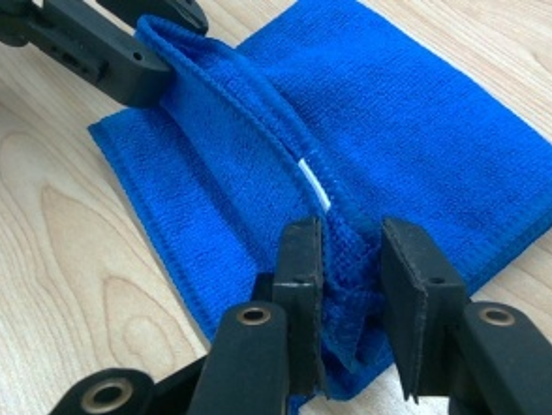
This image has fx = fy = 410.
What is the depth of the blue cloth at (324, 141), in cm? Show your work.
Actual size ~ 13.5 cm
Opposite edges: (171, 274), (427, 53)
Apparent size = sqrt((427 - 171)**2 + (274 - 53)**2) = 338 px
Depth = focal length * actual size / apparent size = 410 * 13.5 / 338 = 16.4 cm
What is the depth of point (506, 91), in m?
0.200
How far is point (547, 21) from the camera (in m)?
0.228
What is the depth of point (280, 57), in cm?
17.8
